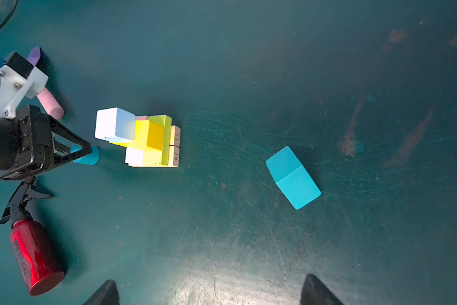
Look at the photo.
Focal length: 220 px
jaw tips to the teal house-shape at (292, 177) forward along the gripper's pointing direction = 12.3 centimetres.
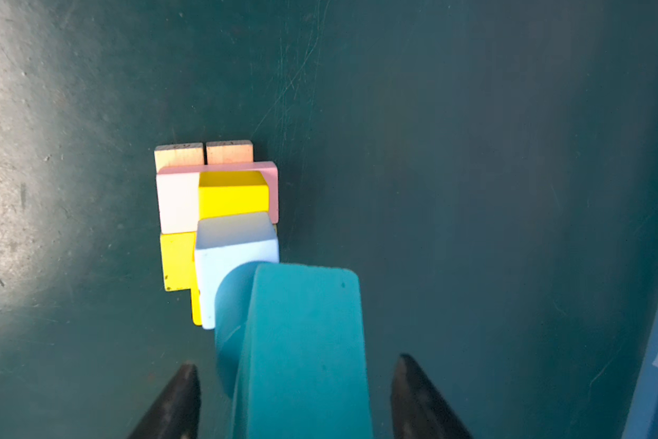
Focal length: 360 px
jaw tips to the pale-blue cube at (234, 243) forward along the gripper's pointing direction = 3.7 centimetres.
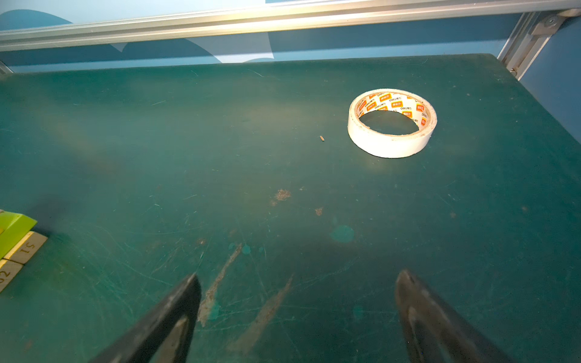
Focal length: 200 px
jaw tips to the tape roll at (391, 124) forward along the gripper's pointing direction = 18.8 centimetres.
